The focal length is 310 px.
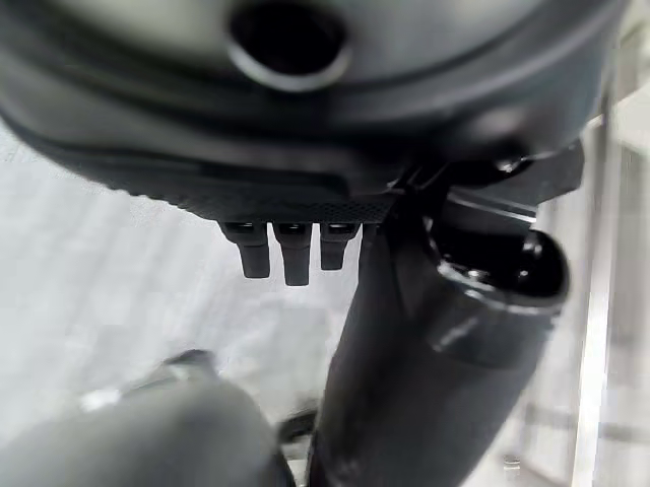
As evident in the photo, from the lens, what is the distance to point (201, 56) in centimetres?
4.5

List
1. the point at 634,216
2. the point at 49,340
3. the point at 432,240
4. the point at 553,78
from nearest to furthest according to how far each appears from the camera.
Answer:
the point at 553,78, the point at 432,240, the point at 49,340, the point at 634,216

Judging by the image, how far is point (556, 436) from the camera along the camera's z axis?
0.714m

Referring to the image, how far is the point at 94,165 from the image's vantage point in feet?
0.199

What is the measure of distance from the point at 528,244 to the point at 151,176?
0.080 m

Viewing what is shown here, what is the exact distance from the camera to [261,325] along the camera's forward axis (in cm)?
63.3

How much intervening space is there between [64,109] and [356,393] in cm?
8.3

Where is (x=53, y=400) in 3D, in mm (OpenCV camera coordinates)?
(-515, 261, 558)

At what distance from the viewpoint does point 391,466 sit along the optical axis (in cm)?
7.8

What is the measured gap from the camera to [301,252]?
14.5cm

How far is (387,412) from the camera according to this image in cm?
7.4

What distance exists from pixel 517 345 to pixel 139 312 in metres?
0.687

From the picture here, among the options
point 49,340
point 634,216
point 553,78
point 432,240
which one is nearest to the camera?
point 553,78

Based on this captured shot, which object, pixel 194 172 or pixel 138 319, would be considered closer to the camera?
pixel 194 172

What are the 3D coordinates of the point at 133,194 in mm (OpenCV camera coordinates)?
(-48, -14, 73)

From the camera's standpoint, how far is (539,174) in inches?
2.46

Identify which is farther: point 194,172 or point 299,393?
point 299,393

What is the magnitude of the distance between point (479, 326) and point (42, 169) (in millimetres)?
827

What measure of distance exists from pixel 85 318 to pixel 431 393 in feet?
2.355

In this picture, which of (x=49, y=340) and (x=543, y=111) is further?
(x=49, y=340)

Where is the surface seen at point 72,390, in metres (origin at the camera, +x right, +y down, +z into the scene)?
(-0.485, 0.245, 0.565)

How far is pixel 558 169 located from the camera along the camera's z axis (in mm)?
63

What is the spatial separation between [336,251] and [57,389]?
69.8 cm
